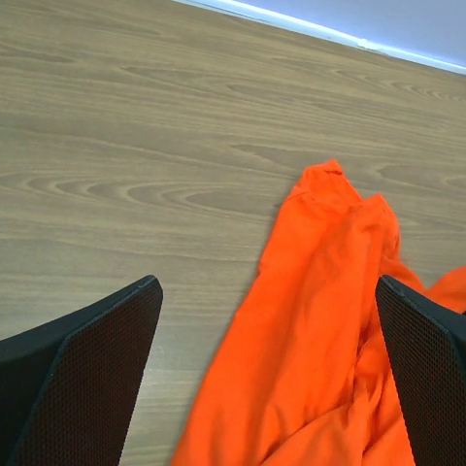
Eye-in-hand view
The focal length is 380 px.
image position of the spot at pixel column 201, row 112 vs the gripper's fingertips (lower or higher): Higher.
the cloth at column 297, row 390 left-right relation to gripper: Right.
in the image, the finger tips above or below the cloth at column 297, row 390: Above.
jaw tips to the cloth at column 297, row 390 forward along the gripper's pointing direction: 0.017 metres.
